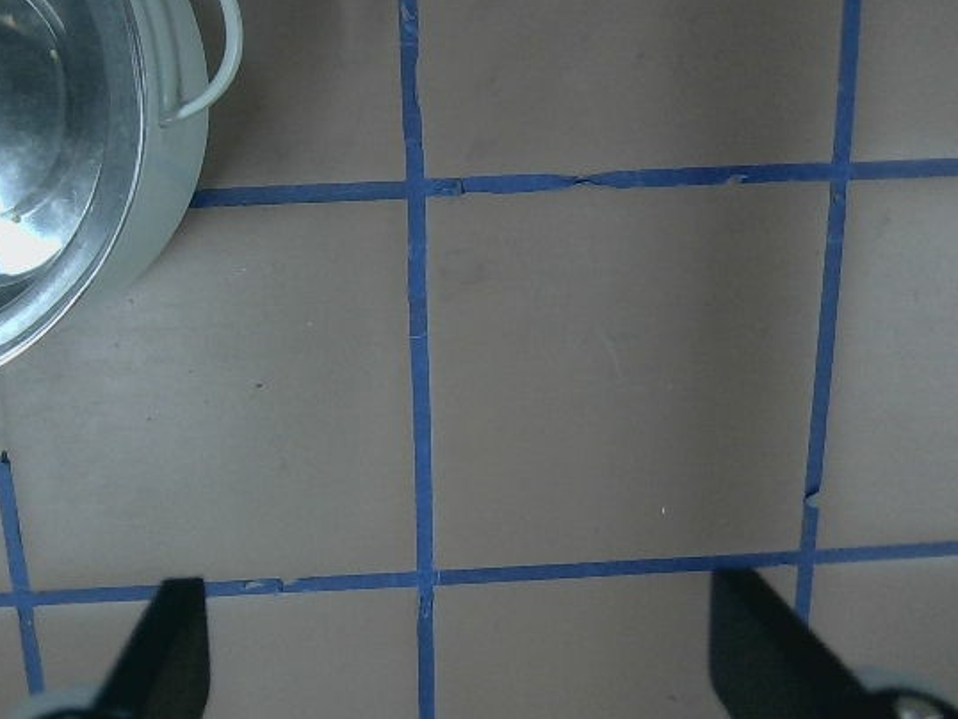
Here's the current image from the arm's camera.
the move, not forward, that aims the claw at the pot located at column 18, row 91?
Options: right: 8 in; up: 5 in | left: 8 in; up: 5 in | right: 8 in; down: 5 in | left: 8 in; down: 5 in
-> left: 8 in; up: 5 in
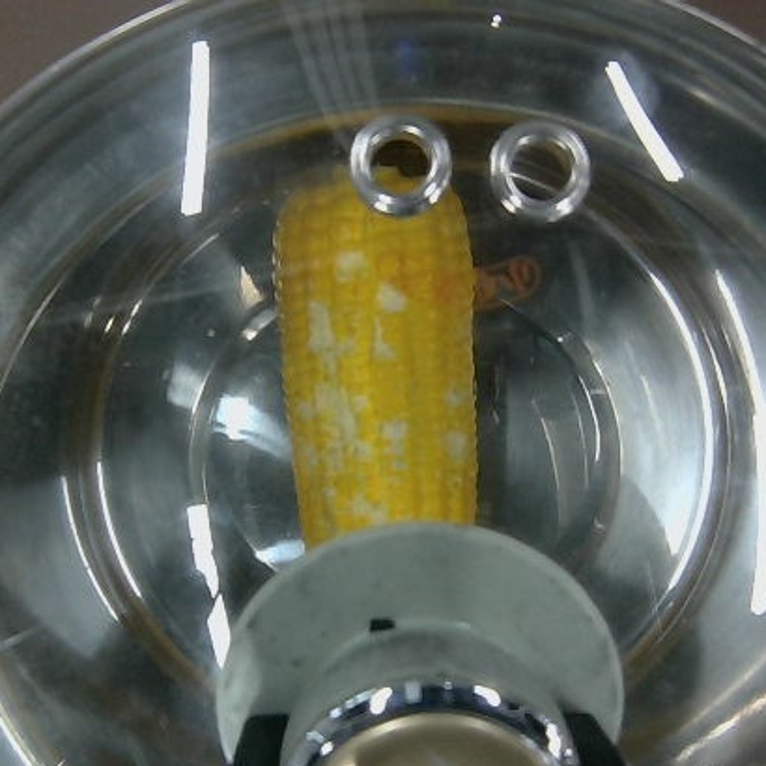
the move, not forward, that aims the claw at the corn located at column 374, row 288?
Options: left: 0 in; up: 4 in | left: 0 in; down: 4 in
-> left: 0 in; up: 4 in
